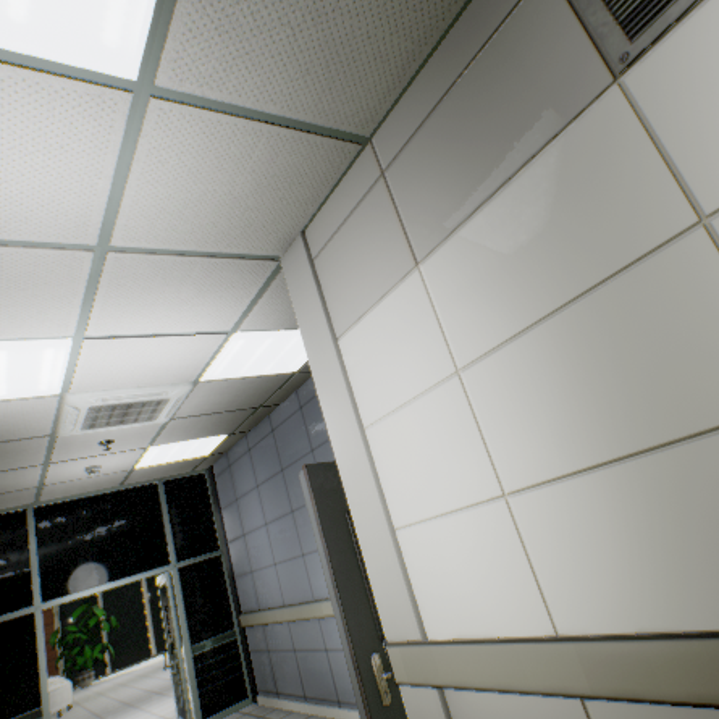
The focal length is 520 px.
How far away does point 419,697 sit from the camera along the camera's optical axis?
2.36 m

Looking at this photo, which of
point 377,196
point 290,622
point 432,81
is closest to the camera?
point 432,81

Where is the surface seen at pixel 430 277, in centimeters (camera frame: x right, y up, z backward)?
(30, 35, -215)

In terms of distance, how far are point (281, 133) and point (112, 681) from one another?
17970mm

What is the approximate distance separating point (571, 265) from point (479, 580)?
1263 millimetres

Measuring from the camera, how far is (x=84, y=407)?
14.2ft

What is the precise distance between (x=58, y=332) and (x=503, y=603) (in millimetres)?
2887

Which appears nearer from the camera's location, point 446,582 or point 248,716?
point 446,582

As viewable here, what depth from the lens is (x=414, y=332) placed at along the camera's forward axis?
2254mm

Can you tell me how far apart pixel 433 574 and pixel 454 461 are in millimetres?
542

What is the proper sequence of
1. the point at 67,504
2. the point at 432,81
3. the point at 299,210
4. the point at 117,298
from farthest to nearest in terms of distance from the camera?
1. the point at 67,504
2. the point at 117,298
3. the point at 299,210
4. the point at 432,81

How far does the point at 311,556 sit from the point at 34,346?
366 centimetres

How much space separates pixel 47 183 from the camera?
6.96 ft

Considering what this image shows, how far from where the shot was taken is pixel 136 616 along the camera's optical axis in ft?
61.0

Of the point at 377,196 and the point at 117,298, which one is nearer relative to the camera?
the point at 377,196

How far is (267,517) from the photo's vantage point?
6.68 m

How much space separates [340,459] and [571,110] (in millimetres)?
1931

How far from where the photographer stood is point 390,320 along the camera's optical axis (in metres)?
2.39

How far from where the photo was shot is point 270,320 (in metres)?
3.94

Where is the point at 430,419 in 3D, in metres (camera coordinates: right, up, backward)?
(0.31, -0.25, -2.21)

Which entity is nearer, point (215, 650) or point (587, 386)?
point (587, 386)

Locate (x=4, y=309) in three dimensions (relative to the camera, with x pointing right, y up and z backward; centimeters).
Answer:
(-189, 27, -285)

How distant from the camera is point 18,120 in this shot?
1.82 metres
